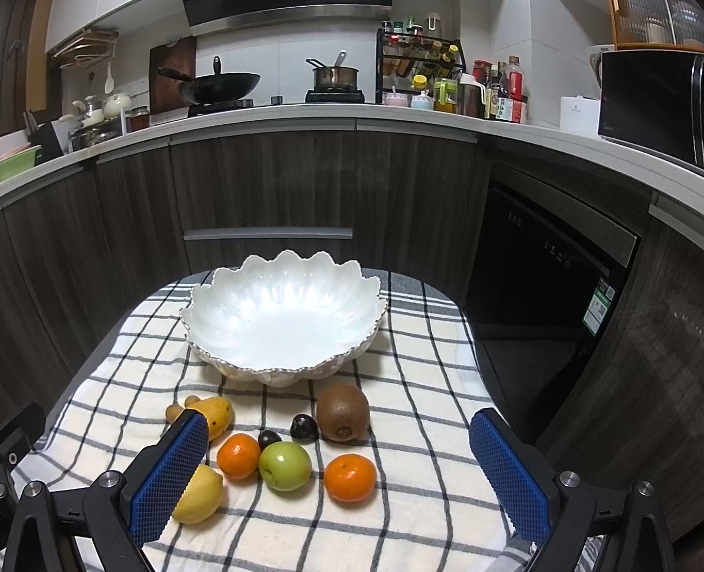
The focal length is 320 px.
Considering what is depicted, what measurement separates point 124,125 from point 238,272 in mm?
1299

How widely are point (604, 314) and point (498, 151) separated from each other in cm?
56.9

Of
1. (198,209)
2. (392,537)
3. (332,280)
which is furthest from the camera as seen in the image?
(198,209)

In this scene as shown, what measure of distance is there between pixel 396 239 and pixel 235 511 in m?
0.886

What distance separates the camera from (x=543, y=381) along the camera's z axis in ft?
1.784

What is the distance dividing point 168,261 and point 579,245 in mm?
1229

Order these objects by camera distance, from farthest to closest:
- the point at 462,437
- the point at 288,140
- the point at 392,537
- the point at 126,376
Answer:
1. the point at 288,140
2. the point at 126,376
3. the point at 462,437
4. the point at 392,537

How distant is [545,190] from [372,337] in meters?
0.496

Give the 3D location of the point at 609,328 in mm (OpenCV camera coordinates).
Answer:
(394, 51, 365)

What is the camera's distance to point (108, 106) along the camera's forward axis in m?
1.042

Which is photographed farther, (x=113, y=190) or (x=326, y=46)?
(x=326, y=46)

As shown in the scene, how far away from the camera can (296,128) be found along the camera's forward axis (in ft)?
2.714

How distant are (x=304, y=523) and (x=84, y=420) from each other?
0.317m

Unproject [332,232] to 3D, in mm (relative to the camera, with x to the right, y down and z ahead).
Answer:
(-60, -167, 991)

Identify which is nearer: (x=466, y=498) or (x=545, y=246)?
(x=466, y=498)

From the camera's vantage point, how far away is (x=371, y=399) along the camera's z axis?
1.180 ft

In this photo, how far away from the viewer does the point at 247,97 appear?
1239mm

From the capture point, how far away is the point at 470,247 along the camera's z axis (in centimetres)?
99.8

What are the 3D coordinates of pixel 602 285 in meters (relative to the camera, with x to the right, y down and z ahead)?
(0.389, -0.013, 0.382)

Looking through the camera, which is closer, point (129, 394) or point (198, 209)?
point (129, 394)

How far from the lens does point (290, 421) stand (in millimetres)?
328

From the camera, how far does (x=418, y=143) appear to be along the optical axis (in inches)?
33.10

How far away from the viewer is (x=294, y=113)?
786 millimetres
